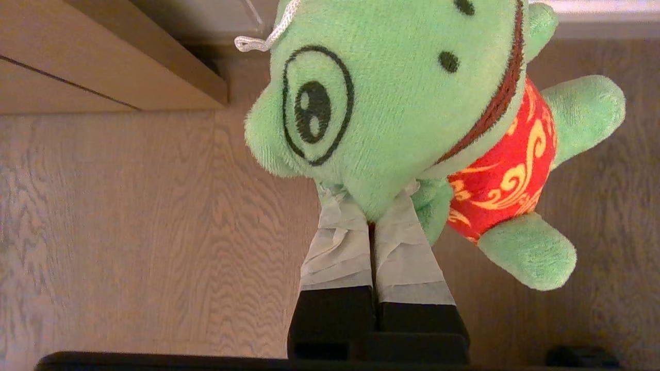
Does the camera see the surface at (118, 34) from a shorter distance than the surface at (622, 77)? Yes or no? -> Yes
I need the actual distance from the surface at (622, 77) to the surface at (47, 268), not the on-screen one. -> 1058 mm
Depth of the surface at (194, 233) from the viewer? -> 589 mm
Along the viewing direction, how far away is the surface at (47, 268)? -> 614 mm
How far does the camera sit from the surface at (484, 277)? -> 559 mm
